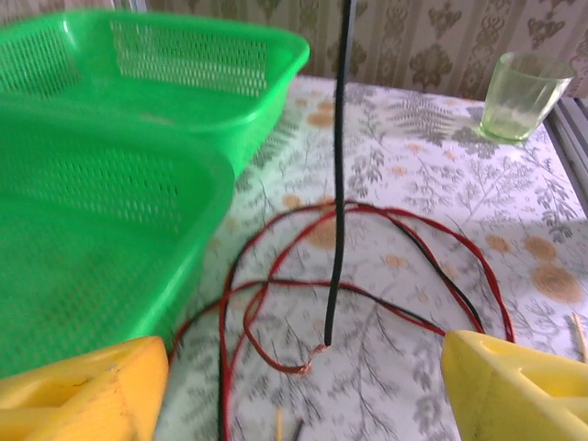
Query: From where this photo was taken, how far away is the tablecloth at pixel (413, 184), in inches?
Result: The camera is 15.7 inches from the tablecloth at pixel (413, 184).
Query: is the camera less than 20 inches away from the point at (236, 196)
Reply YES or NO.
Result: YES
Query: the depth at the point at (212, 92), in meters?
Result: About 0.520 meters.
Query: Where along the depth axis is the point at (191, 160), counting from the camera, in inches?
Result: Close to 10.5 inches.
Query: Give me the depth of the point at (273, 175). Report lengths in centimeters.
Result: About 40.2 centimeters from the camera.
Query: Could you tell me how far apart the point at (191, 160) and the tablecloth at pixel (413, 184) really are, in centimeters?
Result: They're about 24.7 centimeters apart.
